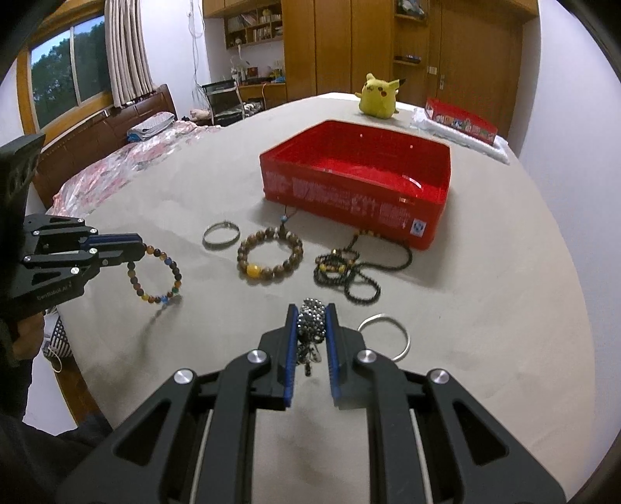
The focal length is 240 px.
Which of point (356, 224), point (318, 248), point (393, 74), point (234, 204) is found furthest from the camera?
point (393, 74)

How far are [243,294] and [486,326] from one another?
0.249m

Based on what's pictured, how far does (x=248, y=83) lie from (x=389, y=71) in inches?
69.98

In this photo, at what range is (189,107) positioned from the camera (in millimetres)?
2275

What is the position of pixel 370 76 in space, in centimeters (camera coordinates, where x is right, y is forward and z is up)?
(20.5, 63.5, 61.4)

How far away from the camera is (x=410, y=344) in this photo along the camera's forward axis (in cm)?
18.2

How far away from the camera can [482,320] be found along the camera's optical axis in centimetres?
19.0

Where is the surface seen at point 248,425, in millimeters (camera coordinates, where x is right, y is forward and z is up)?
(-17, 50, -46)

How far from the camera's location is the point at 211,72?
2.268 m

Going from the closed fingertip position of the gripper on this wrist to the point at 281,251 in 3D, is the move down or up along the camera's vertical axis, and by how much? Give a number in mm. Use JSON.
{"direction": "up", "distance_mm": 40}

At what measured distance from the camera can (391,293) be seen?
22.1 cm

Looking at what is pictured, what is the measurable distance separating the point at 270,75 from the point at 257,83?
332 mm

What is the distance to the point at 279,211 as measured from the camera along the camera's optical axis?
12.54 inches

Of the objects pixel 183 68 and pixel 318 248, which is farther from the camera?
pixel 183 68

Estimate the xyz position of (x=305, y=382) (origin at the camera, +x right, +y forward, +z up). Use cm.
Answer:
(-0.5, 16.5, -10.0)

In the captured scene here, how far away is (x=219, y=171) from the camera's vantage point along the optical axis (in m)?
0.416

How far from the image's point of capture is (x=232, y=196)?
34.9 centimetres

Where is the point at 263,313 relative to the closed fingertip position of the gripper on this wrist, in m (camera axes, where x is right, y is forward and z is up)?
(-0.044, 0.080, -0.017)

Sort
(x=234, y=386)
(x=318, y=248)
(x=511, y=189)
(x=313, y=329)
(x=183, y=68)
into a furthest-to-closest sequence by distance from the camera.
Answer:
(x=183, y=68) → (x=511, y=189) → (x=318, y=248) → (x=313, y=329) → (x=234, y=386)

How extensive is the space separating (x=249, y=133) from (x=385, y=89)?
451mm

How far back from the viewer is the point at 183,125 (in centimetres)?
186.9

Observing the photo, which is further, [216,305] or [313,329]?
[216,305]

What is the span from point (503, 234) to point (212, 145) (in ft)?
2.185

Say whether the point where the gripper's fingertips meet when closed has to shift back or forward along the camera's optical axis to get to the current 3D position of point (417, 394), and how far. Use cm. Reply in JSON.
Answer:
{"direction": "back", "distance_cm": 6.8}

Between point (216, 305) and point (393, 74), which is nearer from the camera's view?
point (216, 305)

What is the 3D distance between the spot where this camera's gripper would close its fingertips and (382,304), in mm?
106
